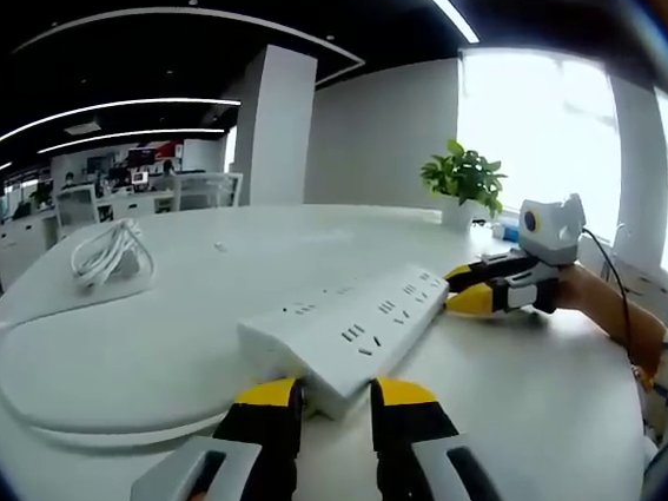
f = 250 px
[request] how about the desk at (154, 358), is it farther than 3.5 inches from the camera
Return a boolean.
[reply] true
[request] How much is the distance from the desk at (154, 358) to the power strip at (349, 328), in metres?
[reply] Looks like 0.130 metres.
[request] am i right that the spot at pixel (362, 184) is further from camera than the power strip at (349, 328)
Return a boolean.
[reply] true
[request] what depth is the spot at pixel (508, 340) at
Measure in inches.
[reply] I'd say 7.4 inches.
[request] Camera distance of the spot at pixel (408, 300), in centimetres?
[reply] 18.6 centimetres, roughly.
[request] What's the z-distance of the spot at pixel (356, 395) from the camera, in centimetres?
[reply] It's roughly 10.5 centimetres from the lens.
